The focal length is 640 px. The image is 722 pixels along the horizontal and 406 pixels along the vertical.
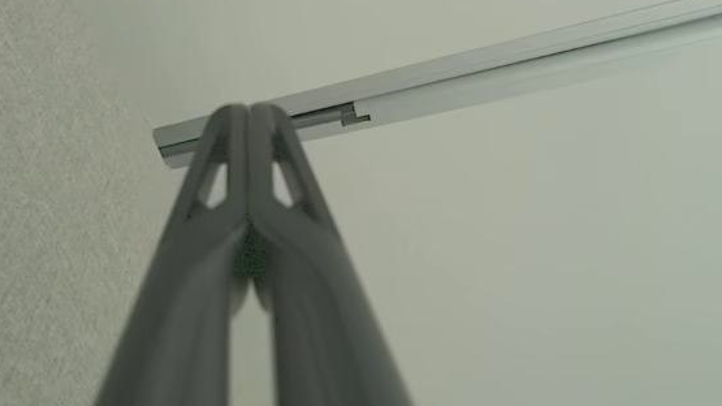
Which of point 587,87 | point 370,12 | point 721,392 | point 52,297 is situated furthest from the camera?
point 721,392

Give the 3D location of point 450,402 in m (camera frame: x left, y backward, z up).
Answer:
(-0.125, -1.038, -0.287)

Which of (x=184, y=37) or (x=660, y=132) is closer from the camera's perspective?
(x=184, y=37)

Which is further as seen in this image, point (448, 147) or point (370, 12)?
point (448, 147)

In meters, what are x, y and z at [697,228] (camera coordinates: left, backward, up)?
(-0.401, -0.852, -0.025)

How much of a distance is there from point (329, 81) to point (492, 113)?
0.193 metres

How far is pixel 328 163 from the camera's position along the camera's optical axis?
79.8 cm

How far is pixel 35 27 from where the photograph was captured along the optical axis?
0.298 meters

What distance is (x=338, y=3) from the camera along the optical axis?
2.237 ft

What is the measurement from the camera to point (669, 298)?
91.1 centimetres

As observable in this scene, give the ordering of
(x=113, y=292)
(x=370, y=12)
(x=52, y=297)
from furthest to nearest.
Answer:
1. (x=370, y=12)
2. (x=113, y=292)
3. (x=52, y=297)

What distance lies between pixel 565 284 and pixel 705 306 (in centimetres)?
17.6

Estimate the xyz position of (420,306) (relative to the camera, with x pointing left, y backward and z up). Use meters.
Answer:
(-0.077, -0.934, -0.137)

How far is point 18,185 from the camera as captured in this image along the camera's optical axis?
0.261 metres

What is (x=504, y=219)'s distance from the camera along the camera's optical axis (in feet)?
2.798

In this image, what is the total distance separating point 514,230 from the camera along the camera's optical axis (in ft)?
2.829

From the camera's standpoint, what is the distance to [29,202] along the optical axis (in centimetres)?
26.5

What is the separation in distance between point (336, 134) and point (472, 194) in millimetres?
186

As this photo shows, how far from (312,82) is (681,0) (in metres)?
0.400

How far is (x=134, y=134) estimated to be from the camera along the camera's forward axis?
39.4cm

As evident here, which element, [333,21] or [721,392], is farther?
[721,392]

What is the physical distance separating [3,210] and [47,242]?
0.101ft

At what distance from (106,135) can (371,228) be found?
0.535m
